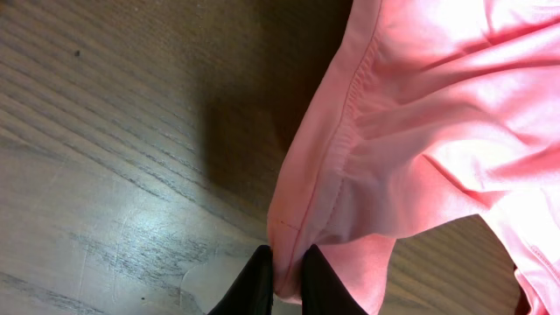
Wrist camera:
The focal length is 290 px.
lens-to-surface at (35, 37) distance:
13.0 cm.
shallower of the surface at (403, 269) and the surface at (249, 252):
The surface at (249, 252).
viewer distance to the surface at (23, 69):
13.1 cm.
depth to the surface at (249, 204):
16.4 cm.
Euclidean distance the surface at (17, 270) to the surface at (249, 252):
11.7 cm.
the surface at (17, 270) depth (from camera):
14.3 cm.
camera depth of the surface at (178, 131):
15.0 cm.
